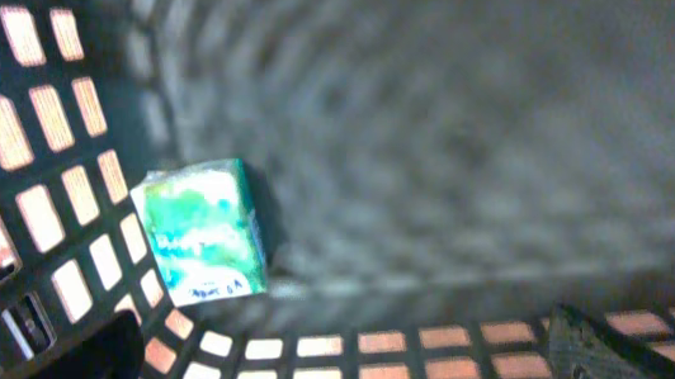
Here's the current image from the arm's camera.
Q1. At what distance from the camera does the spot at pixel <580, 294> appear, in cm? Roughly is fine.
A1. roughly 25 centimeters

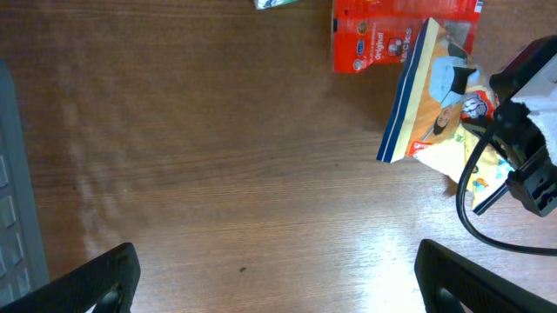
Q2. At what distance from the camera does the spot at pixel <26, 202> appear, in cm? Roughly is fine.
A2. roughly 29 centimeters

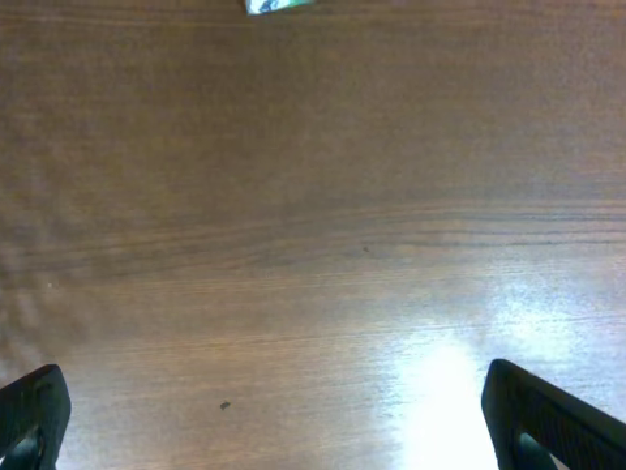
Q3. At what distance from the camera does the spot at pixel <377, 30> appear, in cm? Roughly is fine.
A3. roughly 30 centimeters

